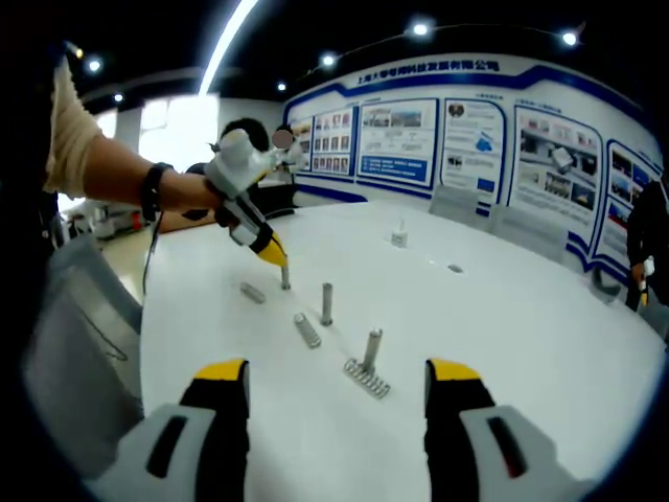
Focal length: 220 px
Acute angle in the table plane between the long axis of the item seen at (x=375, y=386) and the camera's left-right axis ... 51 degrees
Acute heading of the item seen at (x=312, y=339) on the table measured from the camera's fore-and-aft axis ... 33 degrees
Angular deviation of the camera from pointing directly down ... 68 degrees
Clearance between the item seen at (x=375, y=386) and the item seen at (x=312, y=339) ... 4.2 centimetres
